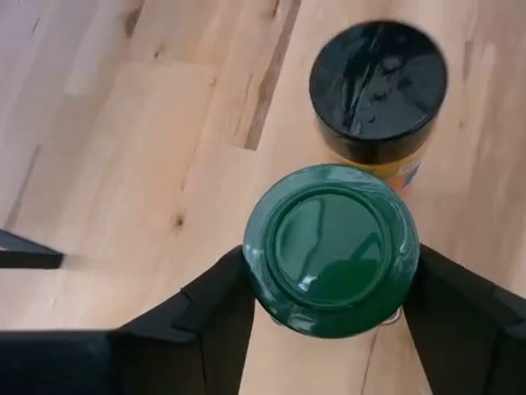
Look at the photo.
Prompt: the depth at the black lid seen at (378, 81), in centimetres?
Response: I'd say 11.3 centimetres.

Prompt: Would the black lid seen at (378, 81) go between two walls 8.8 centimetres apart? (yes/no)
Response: yes

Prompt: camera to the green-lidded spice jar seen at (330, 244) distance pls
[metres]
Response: That's 0.088 metres.

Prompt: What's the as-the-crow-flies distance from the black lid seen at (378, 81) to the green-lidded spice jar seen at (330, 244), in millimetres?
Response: ~58 millimetres

